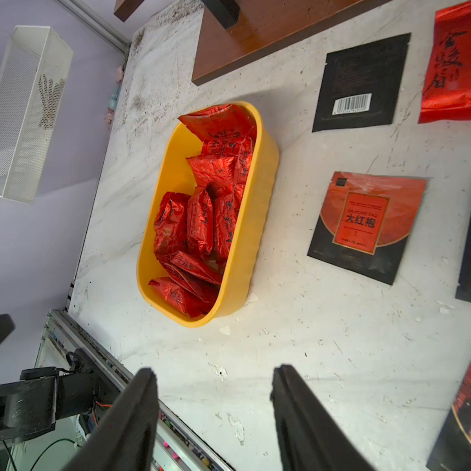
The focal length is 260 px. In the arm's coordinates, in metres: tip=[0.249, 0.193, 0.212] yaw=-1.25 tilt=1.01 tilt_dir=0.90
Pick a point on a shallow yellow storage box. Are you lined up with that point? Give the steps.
Shallow yellow storage box: pixel (184, 146)
Spot straight below the gripper: (359, 349)
Gap right in the picture ≈ -0.180 m
Gap up in the picture ≈ 0.249 m
Picture right, in the arm's axes = (cos(yaw), sin(yaw)) = (cos(-1.25), sin(-1.25)) = (0.315, -0.949)
Picture up, in the arm's axes = (-sin(yaw), cos(yaw)) = (0.949, 0.315)
Move = gap right × picture right + gap up × picture up = -0.180 × (0.315, -0.949) + 0.249 × (0.949, 0.315) = (0.180, 0.249) m
Target = tip + move = (0.249, 0.193) + (0.180, 0.249) = (0.429, 0.442) m
Length of the move = √(0.180² + 0.249²) = 0.307 m
Lined up (within 0.02 m)? 0.307 ≥ 0.02, so no
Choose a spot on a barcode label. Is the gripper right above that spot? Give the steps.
Barcode label: pixel (355, 103)
Spot straight below the gripper: (359, 349)
Gap right in the picture ≈ 0.033 m
Gap up in the picture ≈ 0.223 m
Picture right, in the arm's axes = (cos(yaw), sin(yaw)) = (cos(-1.25), sin(-1.25)) = (0.315, -0.949)
Picture up, in the arm's axes = (-sin(yaw), cos(yaw)) = (0.949, 0.315)
Move = gap right × picture right + gap up × picture up = 0.033 × (0.315, -0.949) + 0.223 × (0.949, 0.315) = (0.222, 0.039) m
Target = tip + move = (0.249, 0.193) + (0.222, 0.039) = (0.471, 0.232) m
Length of the move = √(0.222² + 0.039²) = 0.225 m
Lined up (within 0.02 m)? 0.225 ≥ 0.02, so no
